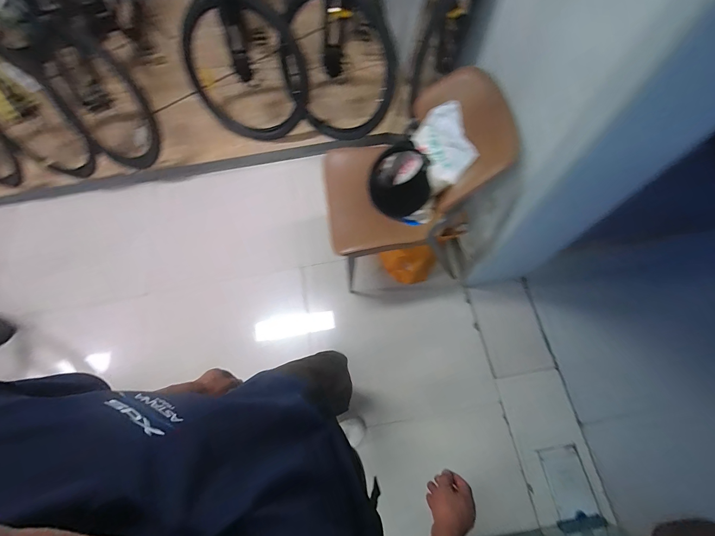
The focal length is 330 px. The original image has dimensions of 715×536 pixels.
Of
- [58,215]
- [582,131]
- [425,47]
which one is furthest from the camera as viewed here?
[58,215]

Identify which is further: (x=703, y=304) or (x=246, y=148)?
(x=246, y=148)

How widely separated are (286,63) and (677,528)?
225.8cm

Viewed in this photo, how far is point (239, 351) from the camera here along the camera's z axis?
1521mm

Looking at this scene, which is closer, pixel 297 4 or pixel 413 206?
pixel 413 206

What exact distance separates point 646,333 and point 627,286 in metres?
0.200

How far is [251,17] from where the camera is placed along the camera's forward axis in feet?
5.589

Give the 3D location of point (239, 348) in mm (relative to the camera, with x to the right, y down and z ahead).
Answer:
(-554, 375, 1527)

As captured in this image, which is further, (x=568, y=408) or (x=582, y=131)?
(x=568, y=408)

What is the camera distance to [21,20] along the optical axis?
160.8 centimetres

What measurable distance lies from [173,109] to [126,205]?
599 millimetres

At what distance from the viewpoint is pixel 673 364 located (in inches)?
50.36

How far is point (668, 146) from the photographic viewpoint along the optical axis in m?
0.732

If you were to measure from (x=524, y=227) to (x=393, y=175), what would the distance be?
0.489 meters

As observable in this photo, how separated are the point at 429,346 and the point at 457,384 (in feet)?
0.634

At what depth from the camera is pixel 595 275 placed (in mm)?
1467

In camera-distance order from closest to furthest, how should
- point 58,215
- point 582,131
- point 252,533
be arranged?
1. point 252,533
2. point 582,131
3. point 58,215

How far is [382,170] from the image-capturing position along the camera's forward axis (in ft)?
4.243

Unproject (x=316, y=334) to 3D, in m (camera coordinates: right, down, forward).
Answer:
(-0.192, 0.310, 1.516)

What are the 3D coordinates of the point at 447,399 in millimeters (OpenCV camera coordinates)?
(376, 548, 1363)

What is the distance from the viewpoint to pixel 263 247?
1.675 meters

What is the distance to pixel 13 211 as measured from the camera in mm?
1696

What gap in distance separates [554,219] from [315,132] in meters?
1.248
